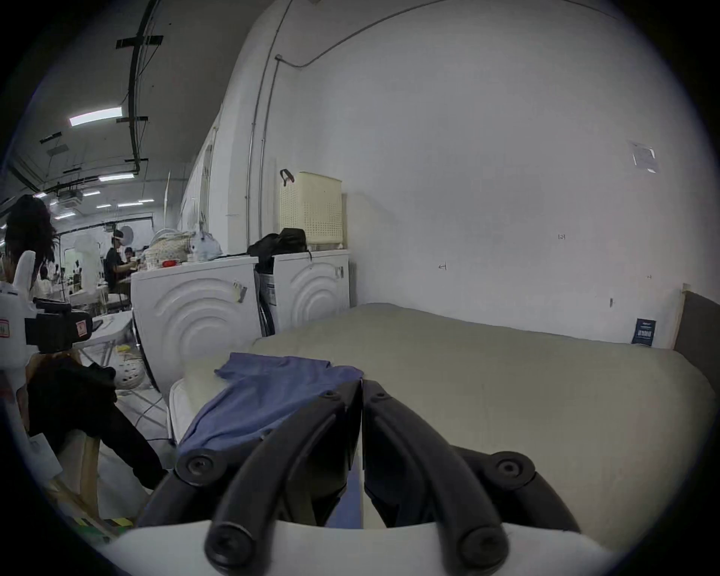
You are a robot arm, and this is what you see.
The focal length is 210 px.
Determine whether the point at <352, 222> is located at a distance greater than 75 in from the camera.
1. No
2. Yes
1
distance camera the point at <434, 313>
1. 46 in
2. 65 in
1
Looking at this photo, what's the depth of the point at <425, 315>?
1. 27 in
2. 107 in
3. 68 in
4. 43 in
4
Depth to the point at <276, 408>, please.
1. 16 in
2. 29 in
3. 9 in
1
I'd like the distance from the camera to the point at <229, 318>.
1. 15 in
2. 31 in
2
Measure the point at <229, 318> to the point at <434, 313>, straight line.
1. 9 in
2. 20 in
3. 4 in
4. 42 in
4
